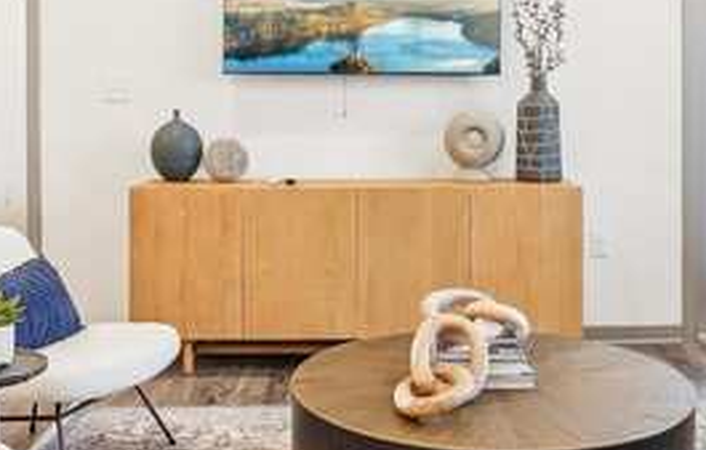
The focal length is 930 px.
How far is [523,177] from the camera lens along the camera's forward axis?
13.3ft

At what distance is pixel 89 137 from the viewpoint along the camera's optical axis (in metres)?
4.36

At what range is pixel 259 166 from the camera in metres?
4.37

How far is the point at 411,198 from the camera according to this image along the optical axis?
12.8ft

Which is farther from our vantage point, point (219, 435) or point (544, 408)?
point (219, 435)

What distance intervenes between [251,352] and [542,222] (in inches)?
55.6

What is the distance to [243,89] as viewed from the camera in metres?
4.32

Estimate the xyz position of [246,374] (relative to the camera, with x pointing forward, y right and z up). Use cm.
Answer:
(405, -45, -61)

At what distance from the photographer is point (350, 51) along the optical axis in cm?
421

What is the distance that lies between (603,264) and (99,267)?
93.1 inches

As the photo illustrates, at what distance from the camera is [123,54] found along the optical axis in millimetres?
4323

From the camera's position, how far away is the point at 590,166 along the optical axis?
432 centimetres

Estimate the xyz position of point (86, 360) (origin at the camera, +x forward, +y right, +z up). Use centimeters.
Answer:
(286, -79, -39)

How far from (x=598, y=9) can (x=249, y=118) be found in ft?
5.64

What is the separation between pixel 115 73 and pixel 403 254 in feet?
5.27

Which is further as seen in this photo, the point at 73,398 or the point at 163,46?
the point at 163,46

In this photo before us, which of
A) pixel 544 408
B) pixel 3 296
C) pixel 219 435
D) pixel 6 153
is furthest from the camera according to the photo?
pixel 6 153

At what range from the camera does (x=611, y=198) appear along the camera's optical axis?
4339 millimetres

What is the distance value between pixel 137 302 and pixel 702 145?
267 cm

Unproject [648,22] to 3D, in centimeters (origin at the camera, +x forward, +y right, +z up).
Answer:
(423, 139, 95)

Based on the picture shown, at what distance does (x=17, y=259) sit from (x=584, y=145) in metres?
2.53

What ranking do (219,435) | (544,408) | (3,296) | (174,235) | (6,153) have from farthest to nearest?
(6,153)
(174,235)
(219,435)
(3,296)
(544,408)

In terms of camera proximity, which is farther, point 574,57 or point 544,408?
point 574,57
